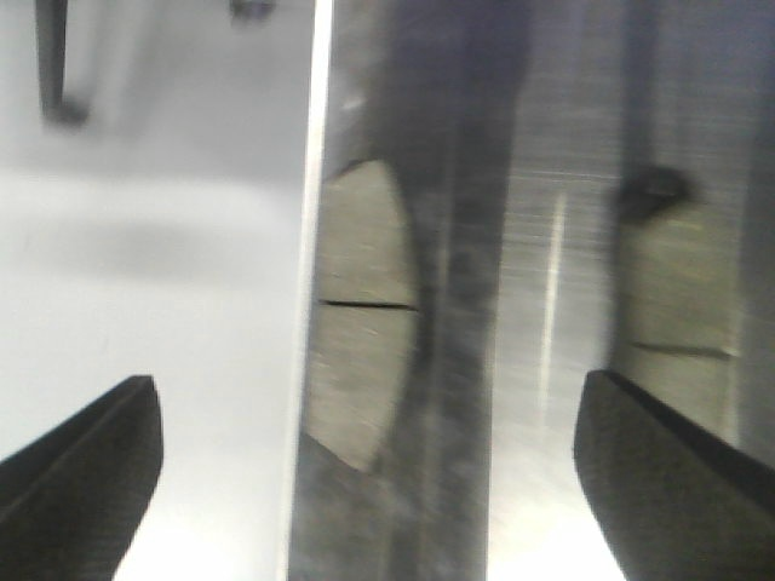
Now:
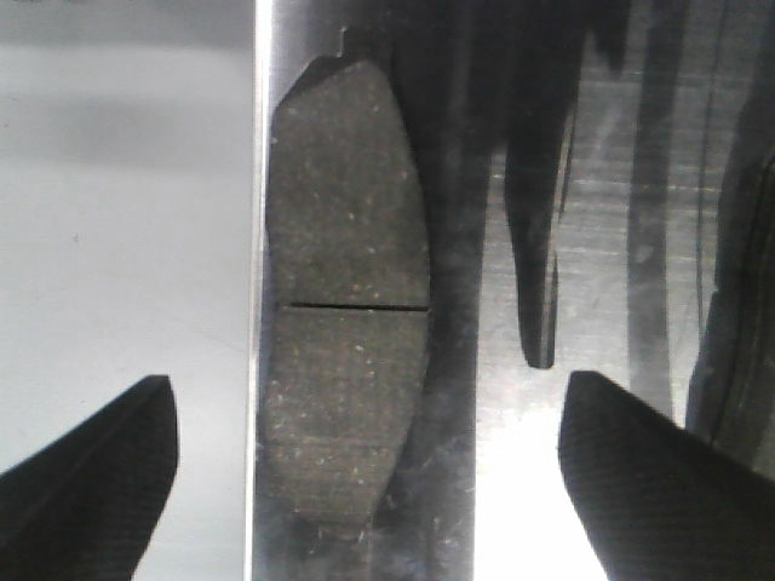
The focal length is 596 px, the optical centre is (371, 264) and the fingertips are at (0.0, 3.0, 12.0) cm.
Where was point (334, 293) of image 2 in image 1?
[355, 294]
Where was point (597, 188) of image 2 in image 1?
[516, 238]
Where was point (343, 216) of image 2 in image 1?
[360, 246]
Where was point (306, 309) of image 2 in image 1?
[338, 306]
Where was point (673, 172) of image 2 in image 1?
[565, 230]
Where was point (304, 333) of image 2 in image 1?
[337, 321]
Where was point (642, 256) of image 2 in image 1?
[548, 282]
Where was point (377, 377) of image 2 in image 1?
[382, 351]
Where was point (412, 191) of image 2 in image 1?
[405, 233]
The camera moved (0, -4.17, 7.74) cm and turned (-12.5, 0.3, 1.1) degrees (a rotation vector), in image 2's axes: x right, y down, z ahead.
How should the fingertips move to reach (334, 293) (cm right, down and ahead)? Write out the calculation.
Same point in image 1: (355, 294)
Lens distortion: small
Corrected for the turn = (355, 294) rotated by (12.5, -0.3, -1.1) degrees = (351, 163)
Parallax in y = 163 − 293 = -130 px
Pixels from centre = 163 − 264 = -101 px
Depth = (focal length × move down − pixels from centre × move ahead) / parallax = (596 × (-4.17) − (-101) × 7.74) / (-130) = (-2485.32 − (-781.74)) / (-130) = -1703.58 / (-130) = 13.1 cm
Right of the camera = (x − centre x) × depth / focal length = (334 − 371) × 13.1 / 596 = -0.8 cm
Down from the camera = (y − centre y) × depth / focal length = (293 − 264) × 13.1 / 596 = 0.6 cm
From the fingertips = (right, down, depth) − fingertips = (-0.8, 0.6, 13.1) − (0.0, 3.0, 12.0) = (-0.8, -2.4, 1.1) cm
If I closed now, would that point be between the fingertips? no
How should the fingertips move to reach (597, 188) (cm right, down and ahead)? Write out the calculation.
Same point in image 1: (516, 238)
Lens distortion: small
Corrected for the turn = (516, 238) rotated by (12.5, -0.3, -1.1) degrees = (516, 102)
Parallax in y = 102 − 188 = -86 px
Pixels from centre = 102 − 264 = -162 px
Depth = (focal length × move down − pixels from centre × move ahead) / parallax = (596 × (-4.17) − (-162) × 7.74) / (-86) = (-2485.32 − (-1253.88)) / (-86) = -1231.44 / (-86) = 14.3 cm
Right of the camera = (x − centre x) × depth / focal length = (597 − 371) × 14.3 / 596 = 5.4 cm
Down from the camera = (y − centre y) × depth / focal length = (188 − 264) × 14.3 / 596 = -1.8 cm
From the fingertips = (right, down, depth) − fingertips = (5.4, -1.8, 14.3) − (0.0, 3.0, 12.0) = (5.4, -4.8, 2.3) cm
If I closed now, would that point be between the fingertips? no
